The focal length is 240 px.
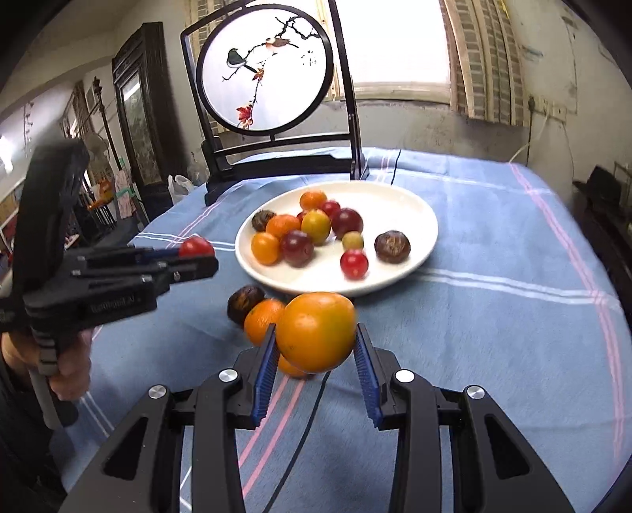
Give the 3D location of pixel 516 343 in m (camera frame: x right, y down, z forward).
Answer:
(0.180, 0.068, 0.157)

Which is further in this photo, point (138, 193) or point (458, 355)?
point (138, 193)

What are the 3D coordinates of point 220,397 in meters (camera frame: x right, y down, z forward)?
(-0.030, 0.040, 0.064)

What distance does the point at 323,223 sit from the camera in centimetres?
29.2

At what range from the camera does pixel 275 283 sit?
224 mm

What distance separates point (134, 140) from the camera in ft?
4.036

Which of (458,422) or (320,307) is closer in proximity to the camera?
(458,422)

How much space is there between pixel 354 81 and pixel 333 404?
1.200 m

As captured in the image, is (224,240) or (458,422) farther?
(224,240)

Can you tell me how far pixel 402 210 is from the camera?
32.7cm

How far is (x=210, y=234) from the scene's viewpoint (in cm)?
39.4

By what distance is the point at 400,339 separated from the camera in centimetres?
19.5

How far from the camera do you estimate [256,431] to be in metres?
0.153

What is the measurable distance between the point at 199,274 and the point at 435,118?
1.096 metres

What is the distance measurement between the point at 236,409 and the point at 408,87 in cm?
116.3

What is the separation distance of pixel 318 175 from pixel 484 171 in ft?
1.316

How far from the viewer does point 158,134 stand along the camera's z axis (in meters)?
1.126

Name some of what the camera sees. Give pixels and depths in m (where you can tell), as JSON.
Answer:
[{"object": "round painted screen", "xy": [265, 67], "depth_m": 0.338}, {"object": "plate", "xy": [411, 207], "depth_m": 0.317}, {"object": "black cable", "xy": [304, 438]}, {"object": "orange fruit", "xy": [316, 332], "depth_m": 0.099}]
